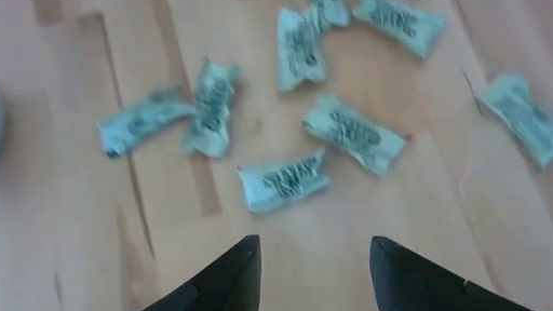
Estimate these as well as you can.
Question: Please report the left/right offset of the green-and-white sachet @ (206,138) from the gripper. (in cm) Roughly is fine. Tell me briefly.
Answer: Best guess: 6 cm to the left.

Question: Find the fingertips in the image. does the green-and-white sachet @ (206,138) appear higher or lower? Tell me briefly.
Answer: In the image, the green-and-white sachet @ (206,138) appears higher than the fingertips.

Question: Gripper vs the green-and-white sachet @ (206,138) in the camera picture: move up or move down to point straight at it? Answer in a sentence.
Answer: It has to go up to point at the green-and-white sachet @ (206,138).

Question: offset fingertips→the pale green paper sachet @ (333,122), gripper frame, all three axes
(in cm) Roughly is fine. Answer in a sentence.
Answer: Travel 2 cm to the right, 2 cm up and 10 cm forward.

